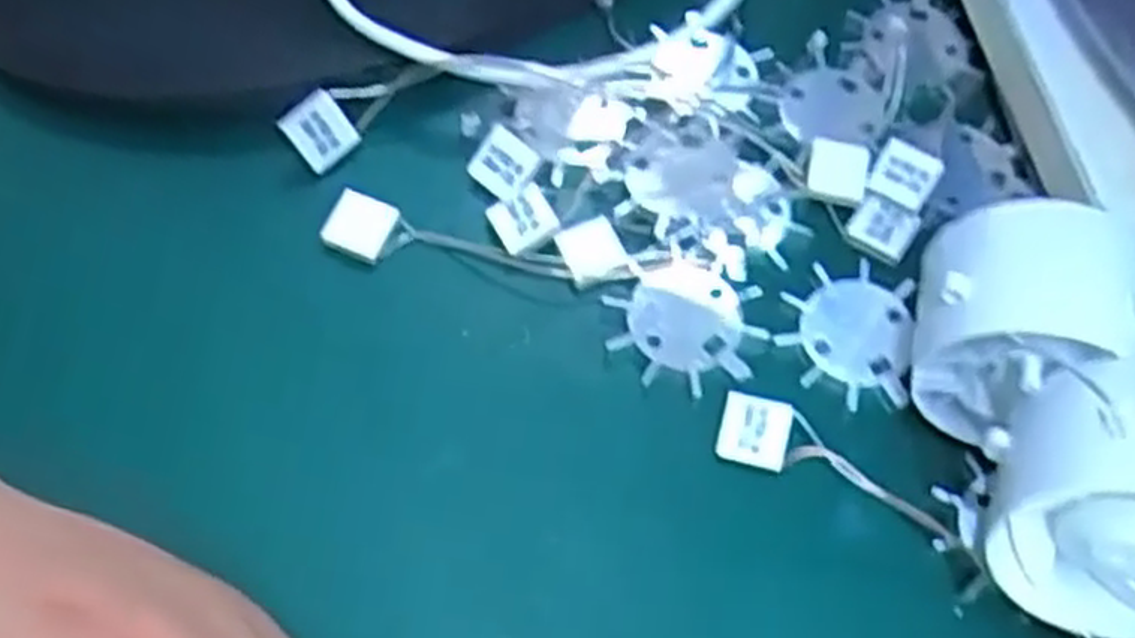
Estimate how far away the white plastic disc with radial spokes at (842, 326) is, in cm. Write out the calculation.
Edges: (860, 262), (860, 403)
True size ≈ 3.6 cm
Size in the image = 403 − 262 = 141 px
Focal length ≈ 1080 px
Distance = focal length × true size / size in the image = 1080 × 3.6 / 141 = 27.6 cm
